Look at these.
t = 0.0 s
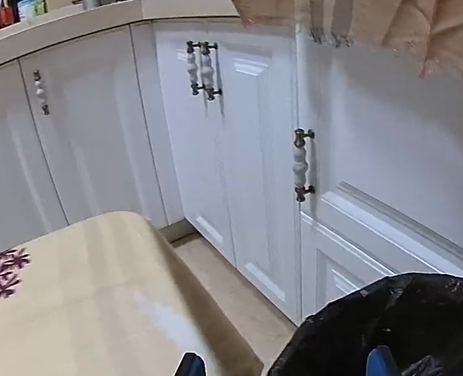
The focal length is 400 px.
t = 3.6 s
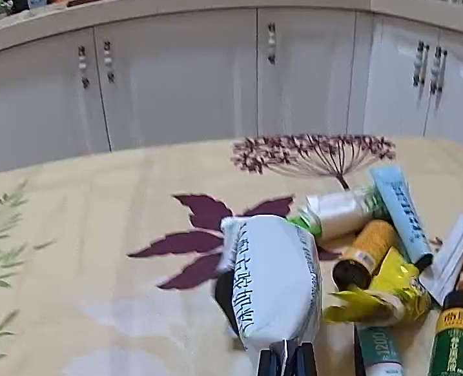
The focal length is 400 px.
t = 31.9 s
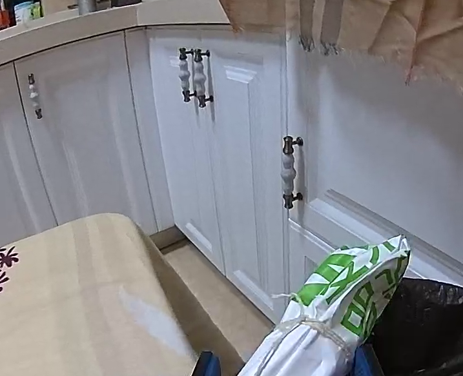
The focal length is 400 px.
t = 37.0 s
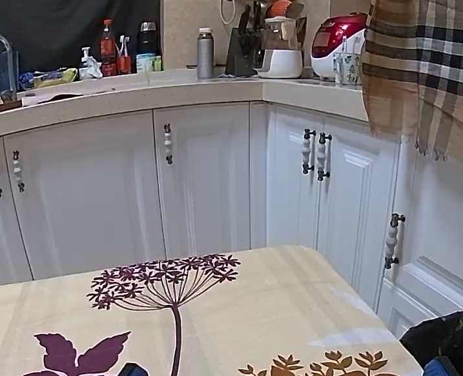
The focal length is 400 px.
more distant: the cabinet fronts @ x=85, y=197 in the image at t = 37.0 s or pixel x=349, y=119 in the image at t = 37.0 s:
The cabinet fronts @ x=85, y=197 in the image at t = 37.0 s.
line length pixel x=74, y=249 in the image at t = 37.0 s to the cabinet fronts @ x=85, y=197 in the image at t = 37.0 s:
17 centimeters.
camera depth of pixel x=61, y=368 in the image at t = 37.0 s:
29 centimeters.
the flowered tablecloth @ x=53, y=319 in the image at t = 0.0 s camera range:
21 centimeters.
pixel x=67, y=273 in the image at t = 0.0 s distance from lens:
25 centimeters.
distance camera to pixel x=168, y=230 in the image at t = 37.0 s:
123 centimeters.
